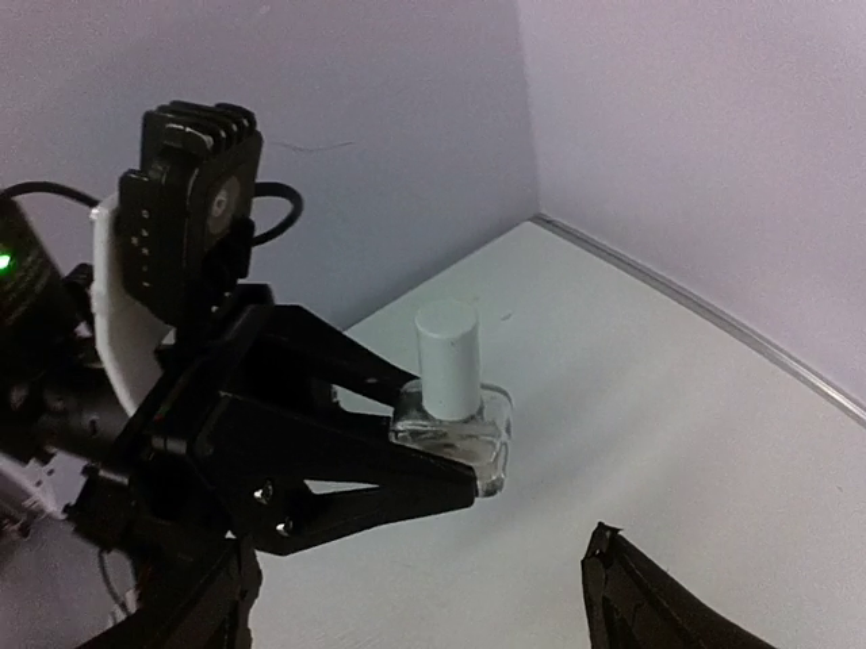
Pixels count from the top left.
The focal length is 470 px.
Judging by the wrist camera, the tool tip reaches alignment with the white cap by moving up.
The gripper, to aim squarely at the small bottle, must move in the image up.
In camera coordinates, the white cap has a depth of 4 inches.
